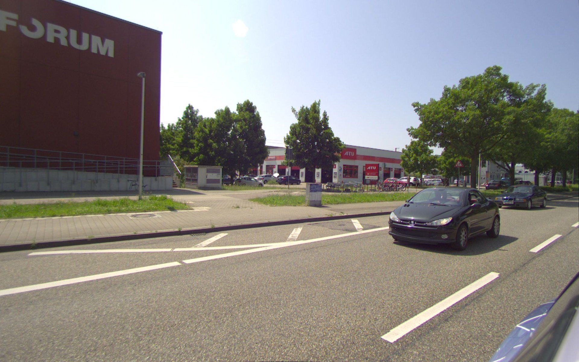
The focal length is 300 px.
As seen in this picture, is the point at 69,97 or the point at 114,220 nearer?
the point at 114,220

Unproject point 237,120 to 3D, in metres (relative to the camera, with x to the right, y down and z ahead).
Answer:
(-5.69, -6.38, 35.06)

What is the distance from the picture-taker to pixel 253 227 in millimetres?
9555

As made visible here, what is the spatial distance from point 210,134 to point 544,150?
40020 mm

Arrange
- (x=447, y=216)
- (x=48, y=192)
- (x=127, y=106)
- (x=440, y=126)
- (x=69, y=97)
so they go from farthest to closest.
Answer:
(x=440, y=126) → (x=127, y=106) → (x=69, y=97) → (x=48, y=192) → (x=447, y=216)

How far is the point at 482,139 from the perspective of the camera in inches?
994

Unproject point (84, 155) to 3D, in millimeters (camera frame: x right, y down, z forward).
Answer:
(-13995, -1470, 20858)

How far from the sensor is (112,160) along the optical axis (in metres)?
22.0

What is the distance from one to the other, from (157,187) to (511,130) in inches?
1160

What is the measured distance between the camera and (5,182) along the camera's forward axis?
15960 millimetres

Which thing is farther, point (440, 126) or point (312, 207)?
point (440, 126)

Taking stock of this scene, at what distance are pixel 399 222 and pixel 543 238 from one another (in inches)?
168

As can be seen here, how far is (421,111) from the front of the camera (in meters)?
25.8

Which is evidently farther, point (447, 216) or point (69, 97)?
point (69, 97)

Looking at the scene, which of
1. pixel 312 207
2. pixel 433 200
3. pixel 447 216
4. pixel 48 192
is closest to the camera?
pixel 447 216

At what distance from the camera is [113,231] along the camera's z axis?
767 cm

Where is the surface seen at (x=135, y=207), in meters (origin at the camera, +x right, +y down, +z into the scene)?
(-5.51, 1.06, 10.97)

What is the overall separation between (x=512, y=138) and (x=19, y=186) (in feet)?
121

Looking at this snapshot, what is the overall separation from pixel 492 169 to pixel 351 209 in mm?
75454

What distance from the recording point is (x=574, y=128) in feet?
119

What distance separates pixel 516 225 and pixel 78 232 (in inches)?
528

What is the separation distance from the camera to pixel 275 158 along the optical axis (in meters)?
67.4

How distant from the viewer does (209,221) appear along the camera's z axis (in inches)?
379
